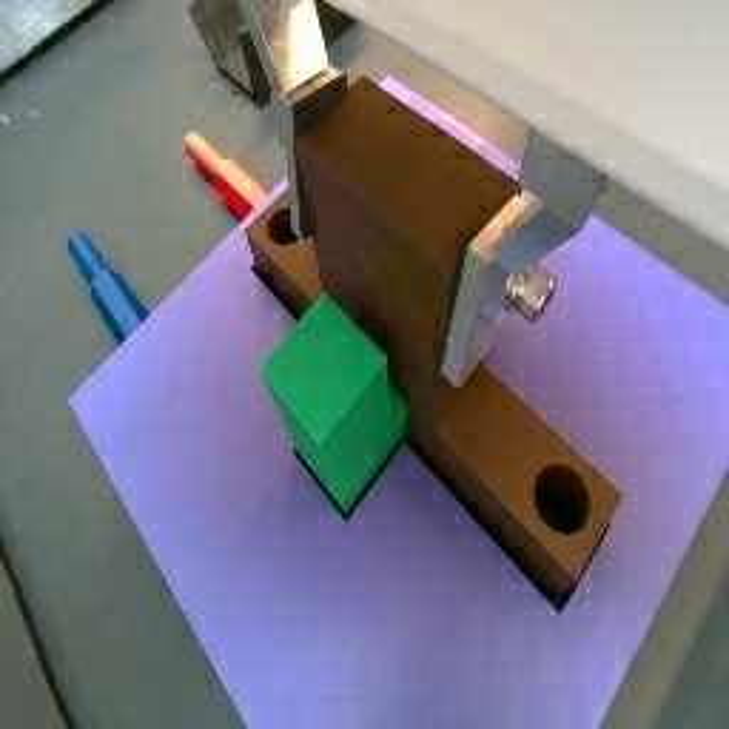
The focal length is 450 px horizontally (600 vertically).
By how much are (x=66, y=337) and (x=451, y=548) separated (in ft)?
0.91

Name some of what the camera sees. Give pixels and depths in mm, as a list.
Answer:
- green U-shaped block [340, 400]: 139 mm
- purple board [203, 528]: 184 mm

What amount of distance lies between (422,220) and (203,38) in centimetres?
34.5

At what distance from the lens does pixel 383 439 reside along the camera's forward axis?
17.5cm

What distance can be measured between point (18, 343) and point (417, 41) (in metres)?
0.33

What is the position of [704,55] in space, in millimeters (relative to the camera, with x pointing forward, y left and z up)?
(52, -41, 27)

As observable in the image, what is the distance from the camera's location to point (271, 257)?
0.22 m

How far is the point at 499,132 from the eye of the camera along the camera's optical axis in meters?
0.33

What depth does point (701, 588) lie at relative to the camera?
8.02 inches

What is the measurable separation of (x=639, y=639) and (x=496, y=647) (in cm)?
4.9

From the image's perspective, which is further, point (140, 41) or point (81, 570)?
point (140, 41)

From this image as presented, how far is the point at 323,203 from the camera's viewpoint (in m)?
0.15

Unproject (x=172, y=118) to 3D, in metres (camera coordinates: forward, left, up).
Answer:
(0.377, 0.156, 0.159)

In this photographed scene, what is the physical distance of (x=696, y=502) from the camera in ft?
0.55

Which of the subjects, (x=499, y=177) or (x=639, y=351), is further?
(x=639, y=351)

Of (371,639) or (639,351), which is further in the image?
(639,351)

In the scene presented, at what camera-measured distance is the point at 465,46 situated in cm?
7.0

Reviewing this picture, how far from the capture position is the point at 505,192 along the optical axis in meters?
0.13
